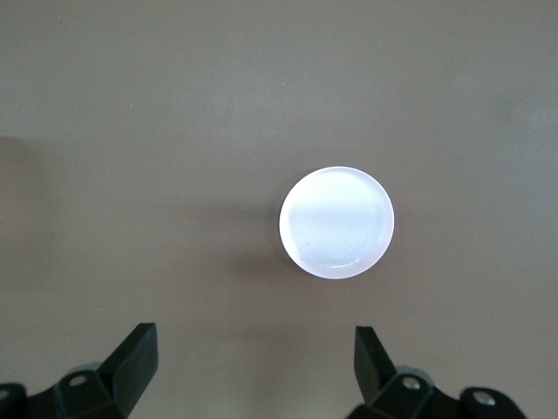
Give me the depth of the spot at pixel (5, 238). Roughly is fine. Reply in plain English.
The spot at pixel (5, 238) appears at a camera distance of 0.56 metres.
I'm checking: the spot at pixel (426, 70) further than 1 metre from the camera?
no
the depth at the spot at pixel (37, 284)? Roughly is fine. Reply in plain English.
The z-distance from the camera to the spot at pixel (37, 284) is 0.57 metres.
